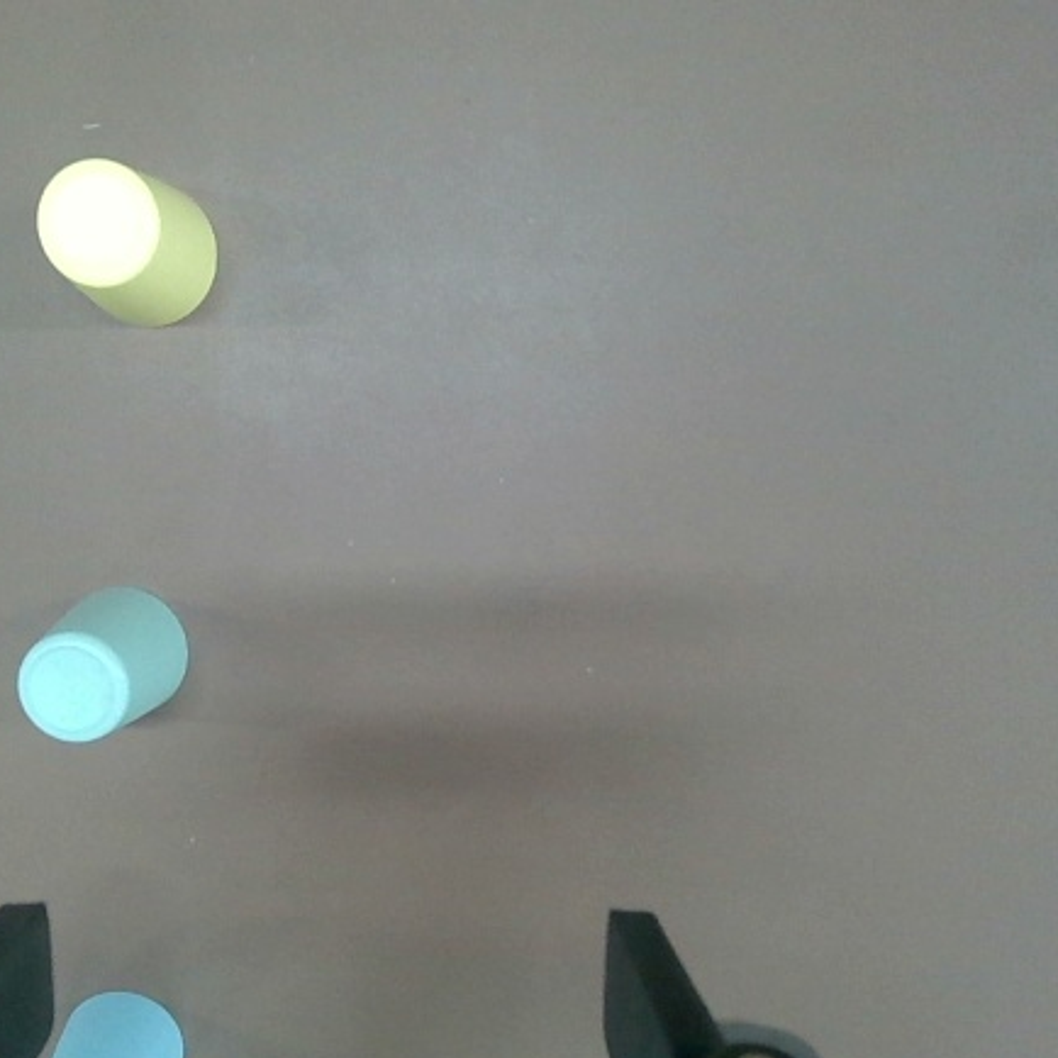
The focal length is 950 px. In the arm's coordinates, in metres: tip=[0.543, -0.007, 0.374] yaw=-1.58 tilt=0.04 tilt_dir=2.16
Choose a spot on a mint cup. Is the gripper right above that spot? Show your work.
Mint cup: at (110, 659)
Going straight down, the gripper lands at: (395, 603)
Error right in the picture ~ -0.138 m
Error up in the picture ~ -0.014 m
Picture right, in the arm's axes = (cos(yaw), sin(yaw)) = (cos(-1.58), sin(-1.58)) = (-0.009, -1.000)
Picture up, in the arm's axes = (-sin(yaw), cos(yaw)) = (1.000, -0.009)
Move = error right * picture right + error up * picture up = -0.138 * (-0.009, -1.000) + (-0.014) * (1.000, -0.009) = (-0.013, 0.138) m
Goal = tip + move = (0.543, -0.007) + (-0.013, 0.138) = (0.530, 0.131) m
Distance to move = sqrt((-0.013)**2 + 0.138**2) = 0.139 m
Lined up (within 0.02 m)? 0.139 >= 0.02, so no
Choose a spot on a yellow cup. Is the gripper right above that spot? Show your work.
Yellow cup: at (120, 232)
Going straight down, the gripper lands at: (395, 603)
Error right in the picture ~ -0.121 m
Error up in the picture ~ 0.185 m
Picture right, in the arm's axes = (cos(yaw), sin(yaw)) = (cos(-1.58), sin(-1.58)) = (-0.009, -1.000)
Picture up, in the arm's axes = (-sin(yaw), cos(yaw)) = (1.000, -0.009)
Move = error right * picture right + error up * picture up = -0.121 * (-0.009, -1.000) + 0.185 * (1.000, -0.009) = (0.186, 0.119) m
Goal = tip + move = (0.543, -0.007) + (0.186, 0.119) = (0.729, 0.112) m
Distance to move = sqrt(0.186**2 + 0.119**2) = 0.221 m
Lined up (within 0.02 m)? 0.221 >= 0.02, so no
